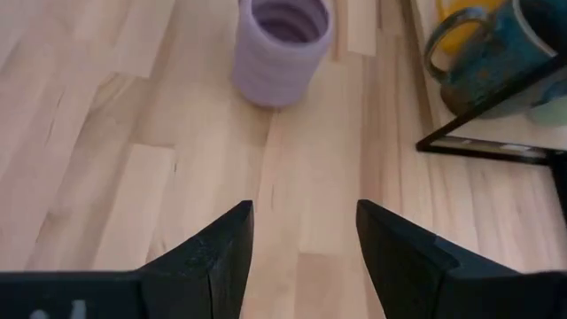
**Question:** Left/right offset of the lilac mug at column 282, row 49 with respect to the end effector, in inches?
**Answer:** 0.4 in left

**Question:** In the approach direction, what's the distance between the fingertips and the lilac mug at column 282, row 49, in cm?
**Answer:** 17.0 cm

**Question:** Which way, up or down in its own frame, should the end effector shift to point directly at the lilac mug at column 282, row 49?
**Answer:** up

